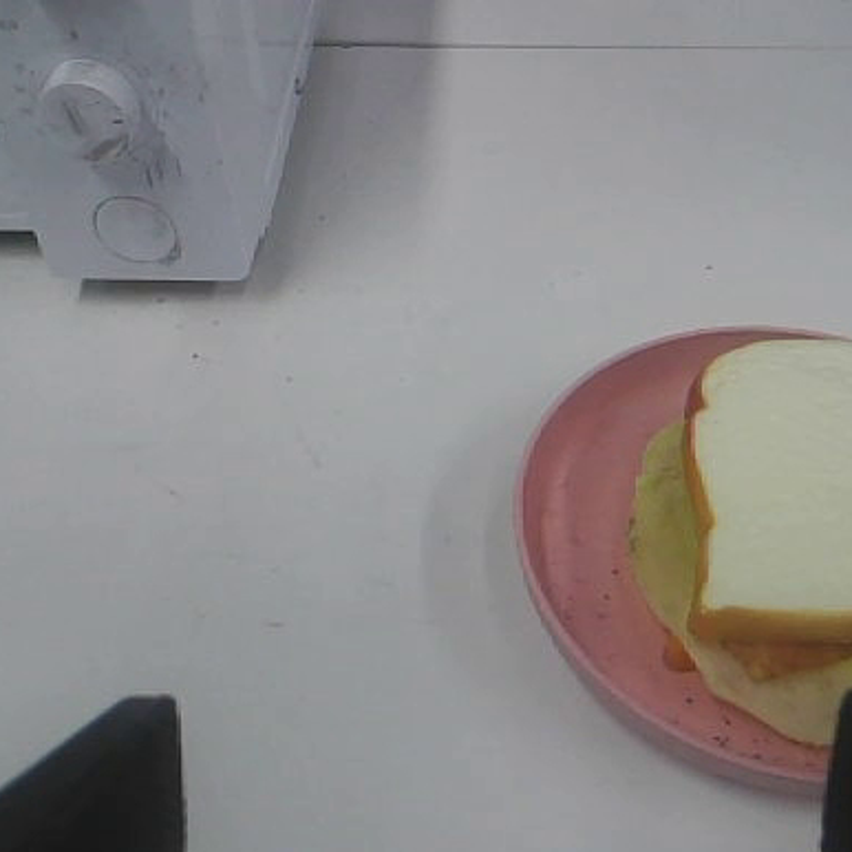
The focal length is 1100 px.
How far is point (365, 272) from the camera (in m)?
0.552
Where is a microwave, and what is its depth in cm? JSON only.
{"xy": [115, 131], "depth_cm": 44.0}
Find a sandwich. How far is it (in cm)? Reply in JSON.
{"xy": [822, 550], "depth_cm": 37.5}
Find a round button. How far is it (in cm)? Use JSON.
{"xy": [135, 230], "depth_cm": 49.7}
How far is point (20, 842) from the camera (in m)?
0.085
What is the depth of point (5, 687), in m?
0.399
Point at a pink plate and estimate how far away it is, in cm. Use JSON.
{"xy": [586, 446], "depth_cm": 45.5}
